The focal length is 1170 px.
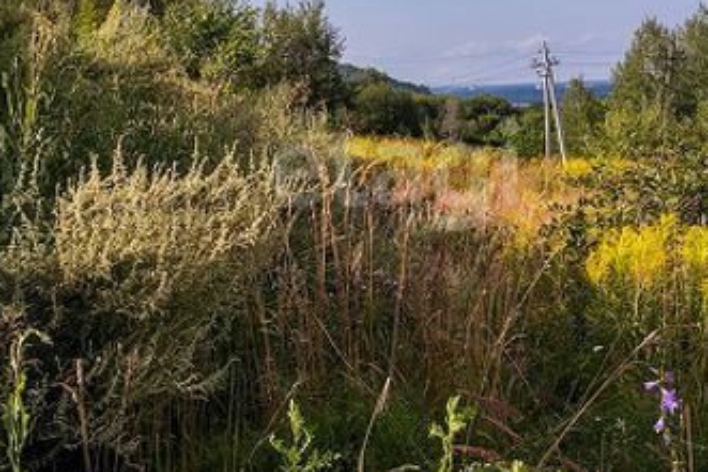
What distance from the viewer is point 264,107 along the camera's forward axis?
8.71 metres

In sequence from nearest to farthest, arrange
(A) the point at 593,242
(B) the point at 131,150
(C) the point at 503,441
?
1. (C) the point at 503,441
2. (B) the point at 131,150
3. (A) the point at 593,242

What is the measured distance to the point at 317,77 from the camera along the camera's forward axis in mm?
20617

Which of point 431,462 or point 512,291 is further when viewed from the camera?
point 512,291

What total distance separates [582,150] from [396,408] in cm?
1777

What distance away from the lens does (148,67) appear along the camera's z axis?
7.12 m

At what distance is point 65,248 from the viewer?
13.5ft

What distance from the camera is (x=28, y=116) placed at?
466cm

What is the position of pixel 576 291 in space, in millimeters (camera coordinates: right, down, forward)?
(1181, 294, 6177)

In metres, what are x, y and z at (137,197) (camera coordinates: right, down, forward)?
(-0.76, -0.14, 4.16)

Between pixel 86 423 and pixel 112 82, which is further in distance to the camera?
pixel 112 82

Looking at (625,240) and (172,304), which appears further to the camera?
(625,240)

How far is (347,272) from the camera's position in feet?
16.5

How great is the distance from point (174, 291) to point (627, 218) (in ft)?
14.6

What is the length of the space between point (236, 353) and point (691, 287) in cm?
246

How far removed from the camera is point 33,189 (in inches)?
176

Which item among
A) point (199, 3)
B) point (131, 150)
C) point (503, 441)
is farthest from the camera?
point (199, 3)

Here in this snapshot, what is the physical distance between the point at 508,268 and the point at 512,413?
242 cm

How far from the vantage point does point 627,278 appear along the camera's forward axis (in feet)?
19.5

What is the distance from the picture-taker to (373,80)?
31.3 meters

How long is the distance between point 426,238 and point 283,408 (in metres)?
1.68

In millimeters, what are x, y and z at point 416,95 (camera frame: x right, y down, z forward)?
(1732, -3938, 32270)

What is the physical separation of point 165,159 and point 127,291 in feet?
5.86
